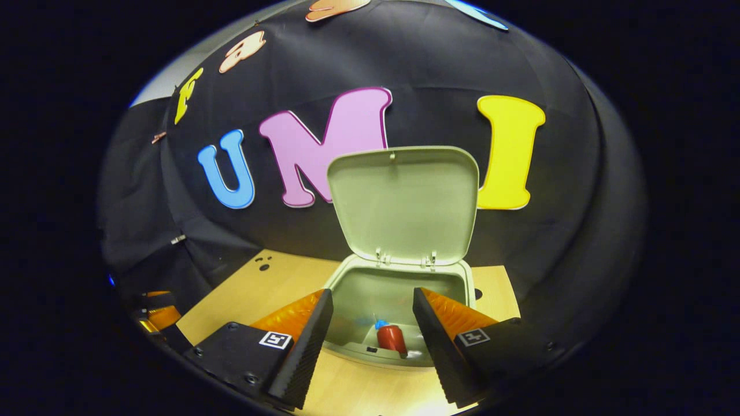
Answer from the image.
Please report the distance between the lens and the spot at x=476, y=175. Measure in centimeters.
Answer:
Roughly 16 centimeters.
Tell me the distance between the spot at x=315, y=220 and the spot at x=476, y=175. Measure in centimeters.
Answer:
Roughly 41 centimeters.
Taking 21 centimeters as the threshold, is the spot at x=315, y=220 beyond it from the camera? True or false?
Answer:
True.
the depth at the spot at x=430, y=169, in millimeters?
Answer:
Roughly 173 millimeters.
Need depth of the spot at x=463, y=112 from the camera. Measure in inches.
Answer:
Roughly 10 inches.
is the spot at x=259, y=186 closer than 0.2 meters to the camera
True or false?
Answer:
False.
